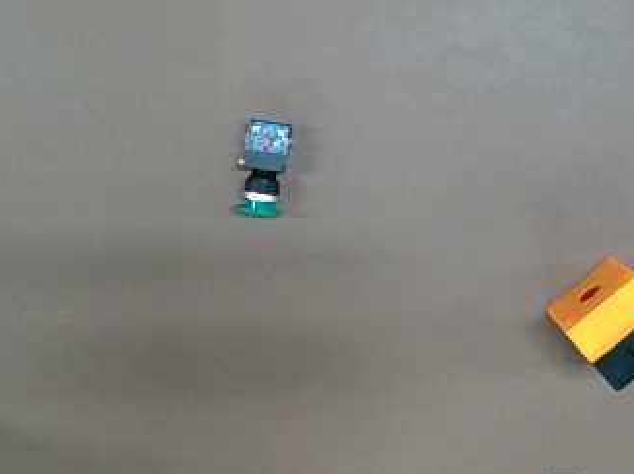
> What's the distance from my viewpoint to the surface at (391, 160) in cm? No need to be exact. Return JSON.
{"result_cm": 64}
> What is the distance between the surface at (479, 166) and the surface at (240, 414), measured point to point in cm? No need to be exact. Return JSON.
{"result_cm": 31}
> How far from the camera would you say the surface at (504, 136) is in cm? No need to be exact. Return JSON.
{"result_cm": 62}
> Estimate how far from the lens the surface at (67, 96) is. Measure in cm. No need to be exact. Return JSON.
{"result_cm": 66}
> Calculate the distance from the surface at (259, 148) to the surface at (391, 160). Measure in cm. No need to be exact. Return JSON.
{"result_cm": 11}
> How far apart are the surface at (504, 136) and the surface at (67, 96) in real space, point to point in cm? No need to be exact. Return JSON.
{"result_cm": 37}
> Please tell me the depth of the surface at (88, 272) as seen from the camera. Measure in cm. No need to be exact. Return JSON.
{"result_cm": 68}
